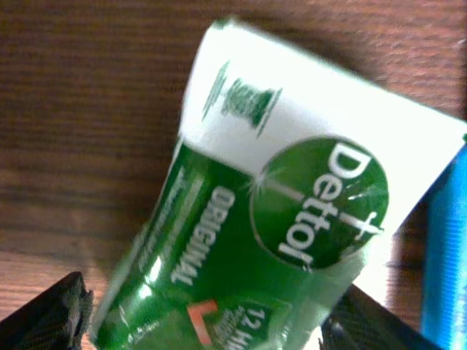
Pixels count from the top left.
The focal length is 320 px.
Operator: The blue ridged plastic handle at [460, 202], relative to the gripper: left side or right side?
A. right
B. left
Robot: A
